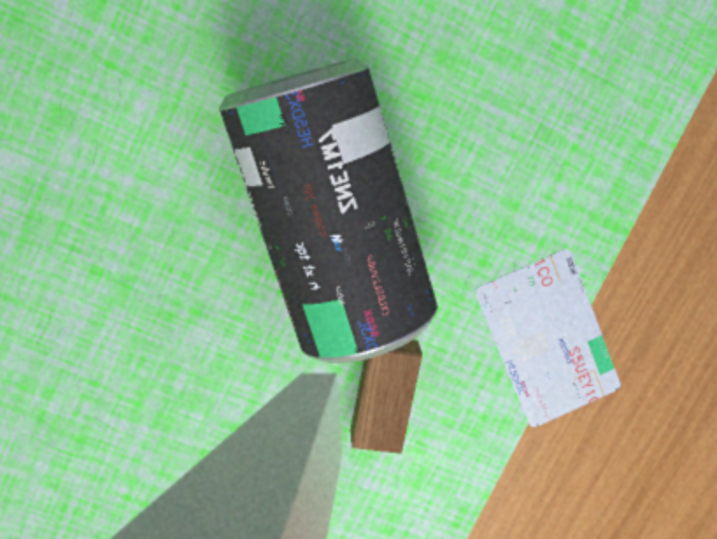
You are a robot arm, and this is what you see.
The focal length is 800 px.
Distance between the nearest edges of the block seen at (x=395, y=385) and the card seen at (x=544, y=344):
36 mm
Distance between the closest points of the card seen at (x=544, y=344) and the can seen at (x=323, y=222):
33 mm
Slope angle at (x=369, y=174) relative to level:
37°
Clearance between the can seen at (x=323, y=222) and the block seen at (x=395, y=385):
11 mm
